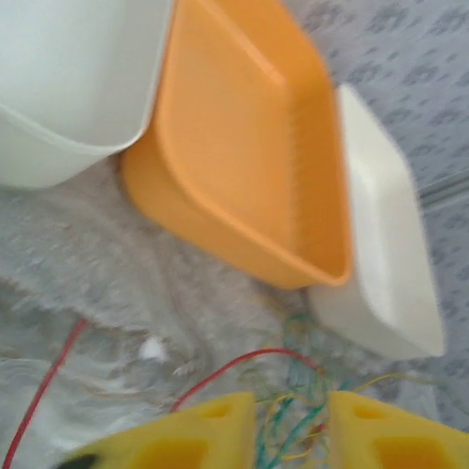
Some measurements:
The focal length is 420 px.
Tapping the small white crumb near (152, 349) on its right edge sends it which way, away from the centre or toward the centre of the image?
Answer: away from the centre
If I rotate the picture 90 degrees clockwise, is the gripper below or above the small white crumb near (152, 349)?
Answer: below
